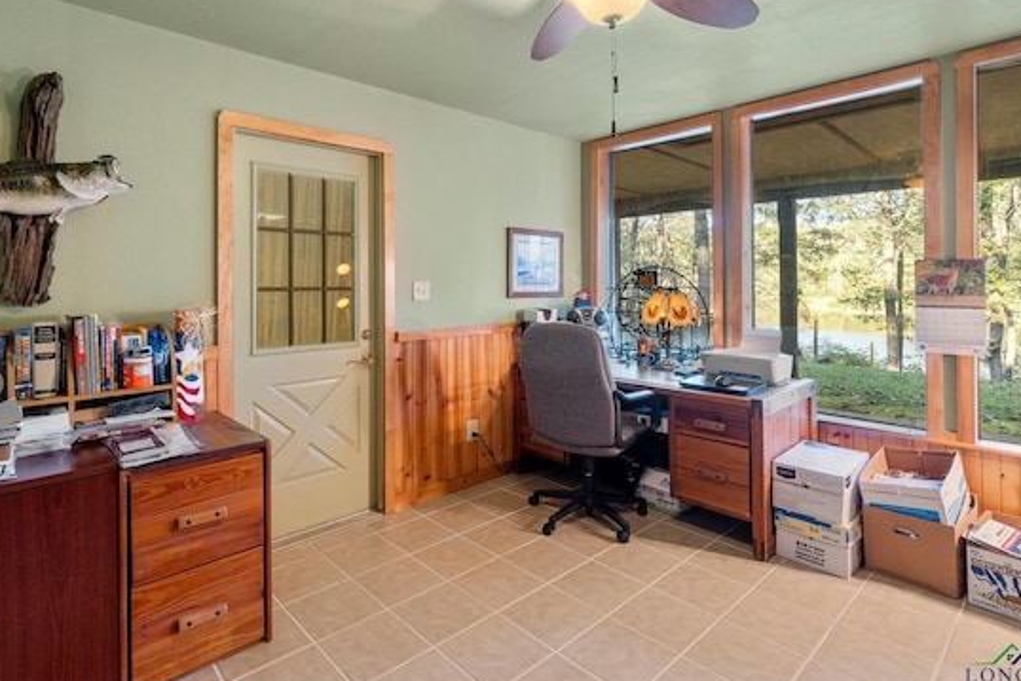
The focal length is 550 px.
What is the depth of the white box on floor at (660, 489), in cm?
301.4
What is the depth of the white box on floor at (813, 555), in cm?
240.2
